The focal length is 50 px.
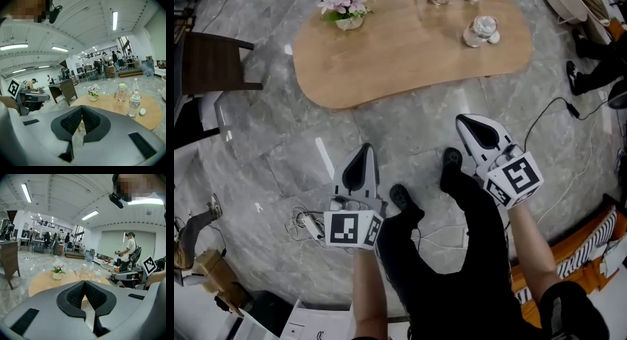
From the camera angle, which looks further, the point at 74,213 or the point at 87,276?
the point at 74,213

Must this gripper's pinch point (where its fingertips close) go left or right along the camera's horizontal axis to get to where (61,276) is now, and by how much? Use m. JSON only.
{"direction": "left", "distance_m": 0.256}

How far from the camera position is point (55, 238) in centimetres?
240.1

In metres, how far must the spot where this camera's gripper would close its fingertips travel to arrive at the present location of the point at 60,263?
0.50

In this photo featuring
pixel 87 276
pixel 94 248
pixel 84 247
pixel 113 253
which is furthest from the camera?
pixel 84 247

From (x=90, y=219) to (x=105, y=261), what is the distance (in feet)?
9.86

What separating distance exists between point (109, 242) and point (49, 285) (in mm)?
3644

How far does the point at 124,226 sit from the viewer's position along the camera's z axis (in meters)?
2.03

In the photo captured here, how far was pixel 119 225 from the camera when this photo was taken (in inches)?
89.07

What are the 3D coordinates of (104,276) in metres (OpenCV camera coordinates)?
(0.744, 0.669, 1.582)

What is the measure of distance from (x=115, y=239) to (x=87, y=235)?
107.51 inches

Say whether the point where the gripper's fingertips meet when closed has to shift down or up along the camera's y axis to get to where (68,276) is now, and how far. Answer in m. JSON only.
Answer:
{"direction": "down", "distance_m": 0.207}

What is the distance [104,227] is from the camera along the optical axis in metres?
3.17

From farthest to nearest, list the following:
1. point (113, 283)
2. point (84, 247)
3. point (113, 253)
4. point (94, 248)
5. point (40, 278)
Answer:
1. point (84, 247)
2. point (94, 248)
3. point (113, 253)
4. point (113, 283)
5. point (40, 278)

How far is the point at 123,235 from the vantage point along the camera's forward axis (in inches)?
90.83

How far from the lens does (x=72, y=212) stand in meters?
2.38

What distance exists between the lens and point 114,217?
192.3cm

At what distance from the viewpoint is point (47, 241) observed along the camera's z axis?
309.2 centimetres

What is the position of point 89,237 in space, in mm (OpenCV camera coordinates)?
(598, -1833, 4442)

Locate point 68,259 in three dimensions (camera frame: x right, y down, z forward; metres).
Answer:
(-0.903, 0.133, 3.001)

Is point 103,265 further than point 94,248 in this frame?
No

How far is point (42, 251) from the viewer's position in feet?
8.96

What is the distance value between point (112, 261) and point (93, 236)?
256.2 centimetres

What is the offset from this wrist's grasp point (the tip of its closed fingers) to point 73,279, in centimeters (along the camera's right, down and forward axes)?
(-12.9, 23.1, 46.8)

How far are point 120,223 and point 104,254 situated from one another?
231.9 centimetres

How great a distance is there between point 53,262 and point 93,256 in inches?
107.71

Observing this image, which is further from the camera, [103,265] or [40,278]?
[103,265]
